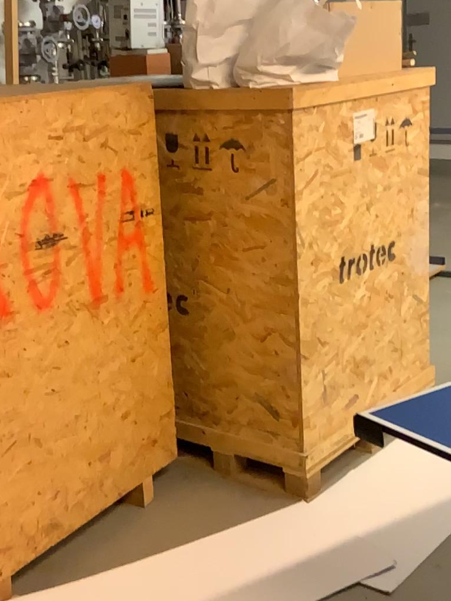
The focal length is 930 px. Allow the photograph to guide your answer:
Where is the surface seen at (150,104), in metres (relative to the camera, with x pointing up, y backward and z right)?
(0.66, -3.11, -0.25)

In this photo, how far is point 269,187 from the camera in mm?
2979

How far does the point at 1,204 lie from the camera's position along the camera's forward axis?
247 centimetres

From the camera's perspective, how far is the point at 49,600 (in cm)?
264

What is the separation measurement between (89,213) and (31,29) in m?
2.06

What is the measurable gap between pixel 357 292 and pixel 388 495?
70 centimetres

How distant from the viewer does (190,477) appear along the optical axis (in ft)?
11.2

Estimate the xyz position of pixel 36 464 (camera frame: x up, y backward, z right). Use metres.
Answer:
(-0.47, -2.72, -0.55)

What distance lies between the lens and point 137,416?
3154 mm

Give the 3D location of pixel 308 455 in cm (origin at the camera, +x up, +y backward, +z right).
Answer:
(-53, -323, 28)

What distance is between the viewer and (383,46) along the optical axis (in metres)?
3.14

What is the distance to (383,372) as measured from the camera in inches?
141

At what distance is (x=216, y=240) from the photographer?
3169 millimetres

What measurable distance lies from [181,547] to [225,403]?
588 millimetres

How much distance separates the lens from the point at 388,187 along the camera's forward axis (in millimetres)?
3436
